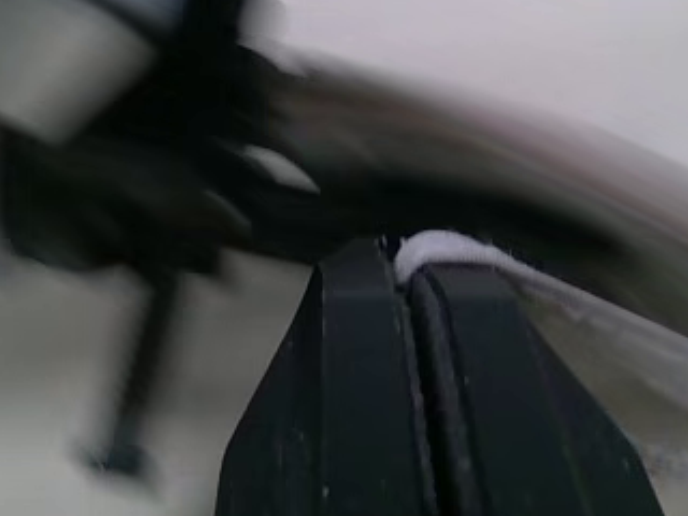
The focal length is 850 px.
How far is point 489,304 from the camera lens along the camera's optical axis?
0.247ft

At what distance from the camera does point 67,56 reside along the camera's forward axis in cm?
11.2

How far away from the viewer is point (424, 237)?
94 mm

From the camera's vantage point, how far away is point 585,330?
10.5 centimetres

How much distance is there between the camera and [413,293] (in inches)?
3.18

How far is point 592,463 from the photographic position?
0.06m

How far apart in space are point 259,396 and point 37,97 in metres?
0.07

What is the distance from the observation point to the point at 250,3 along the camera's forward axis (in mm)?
130

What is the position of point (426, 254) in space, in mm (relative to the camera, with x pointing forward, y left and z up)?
(90, -9, 0)

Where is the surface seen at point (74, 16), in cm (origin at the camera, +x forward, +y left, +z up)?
(10.7, 3.5, 3.2)

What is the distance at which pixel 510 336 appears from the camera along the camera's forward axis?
0.07 meters

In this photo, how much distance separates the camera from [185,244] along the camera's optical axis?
0.464 ft

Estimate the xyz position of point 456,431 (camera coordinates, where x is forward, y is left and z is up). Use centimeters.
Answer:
(6.5, -0.8, -1.3)
